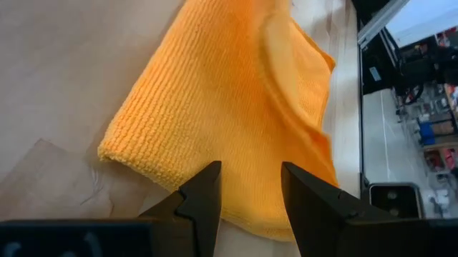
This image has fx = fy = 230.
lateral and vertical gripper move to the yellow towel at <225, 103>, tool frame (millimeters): left 13 and up 26
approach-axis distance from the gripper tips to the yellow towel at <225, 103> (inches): 1
